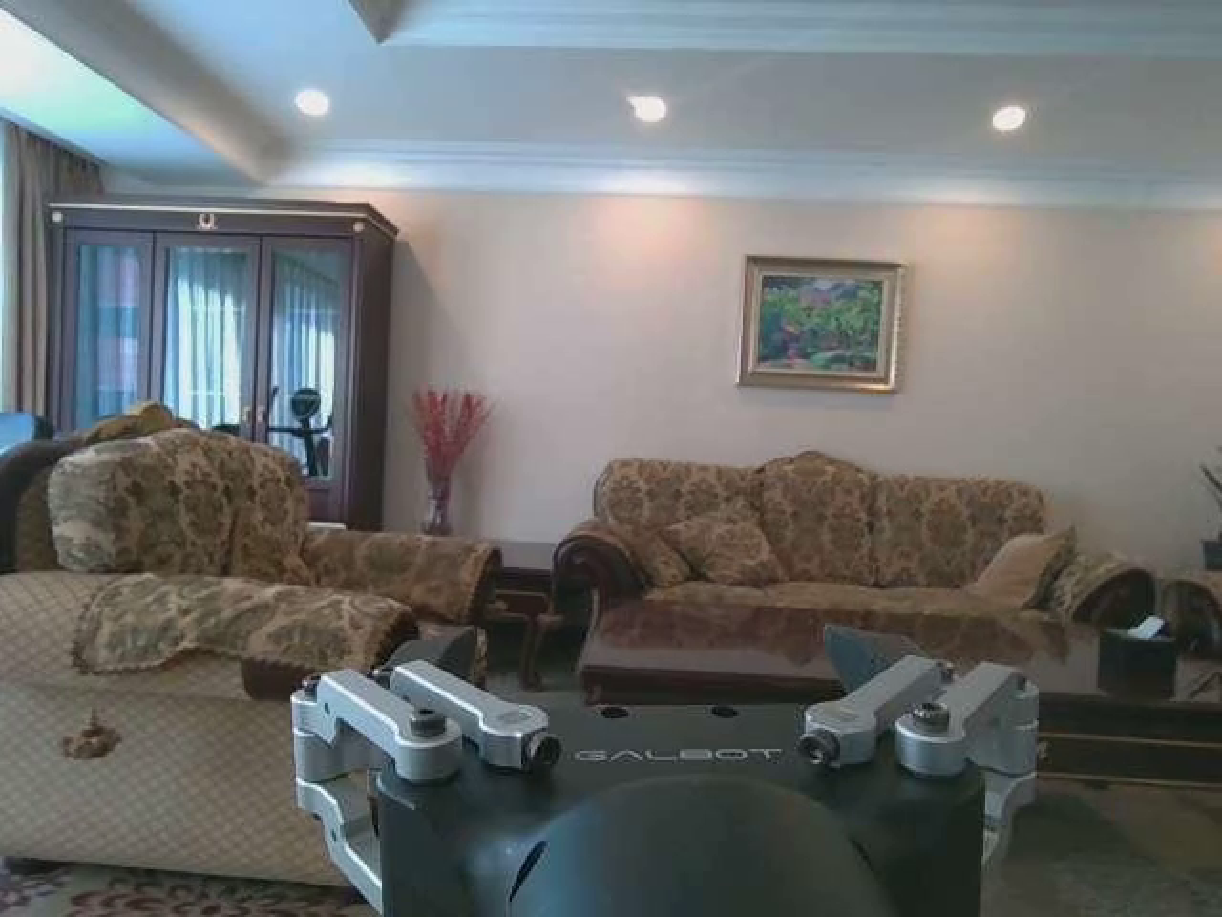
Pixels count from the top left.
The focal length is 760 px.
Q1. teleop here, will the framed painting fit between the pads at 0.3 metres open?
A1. No

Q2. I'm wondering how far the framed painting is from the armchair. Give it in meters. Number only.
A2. 3.18

